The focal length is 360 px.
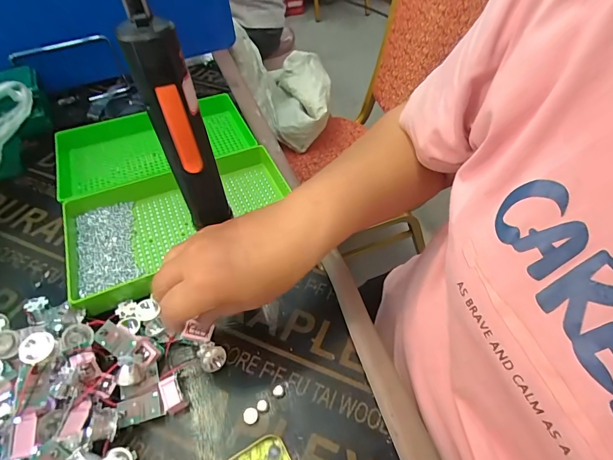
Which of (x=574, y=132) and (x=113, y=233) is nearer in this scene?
(x=574, y=132)

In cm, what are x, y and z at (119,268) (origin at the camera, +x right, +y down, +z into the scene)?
(-19.8, 4.1, 39.3)

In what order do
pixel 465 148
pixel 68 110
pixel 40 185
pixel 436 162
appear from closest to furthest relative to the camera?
pixel 465 148 < pixel 436 162 < pixel 40 185 < pixel 68 110

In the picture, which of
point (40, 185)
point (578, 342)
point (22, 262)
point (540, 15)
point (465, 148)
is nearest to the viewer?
point (578, 342)

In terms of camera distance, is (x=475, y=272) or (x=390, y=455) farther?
(x=390, y=455)

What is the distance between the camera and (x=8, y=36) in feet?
1.825

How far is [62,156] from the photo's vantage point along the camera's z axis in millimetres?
507

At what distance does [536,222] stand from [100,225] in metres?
0.439

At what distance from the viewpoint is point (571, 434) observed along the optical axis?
0.573 ft

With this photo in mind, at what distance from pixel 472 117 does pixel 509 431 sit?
0.720ft

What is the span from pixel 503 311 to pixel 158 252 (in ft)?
1.162

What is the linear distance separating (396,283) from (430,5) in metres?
0.710

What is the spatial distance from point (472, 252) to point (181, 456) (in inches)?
10.97

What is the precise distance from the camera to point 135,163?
51.2 centimetres

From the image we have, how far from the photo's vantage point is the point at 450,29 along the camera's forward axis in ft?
2.554

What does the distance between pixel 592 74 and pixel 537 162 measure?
0.048 m

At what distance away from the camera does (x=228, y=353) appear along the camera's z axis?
350mm

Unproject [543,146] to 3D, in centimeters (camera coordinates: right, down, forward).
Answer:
(13.1, -4.6, 19.1)

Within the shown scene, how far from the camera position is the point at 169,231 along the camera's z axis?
0.434m

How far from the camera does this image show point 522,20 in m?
0.205

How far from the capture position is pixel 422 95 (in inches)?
12.88

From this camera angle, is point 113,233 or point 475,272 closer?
point 475,272

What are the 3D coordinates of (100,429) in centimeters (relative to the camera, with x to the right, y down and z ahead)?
(-15.6, 15.1, 28.0)
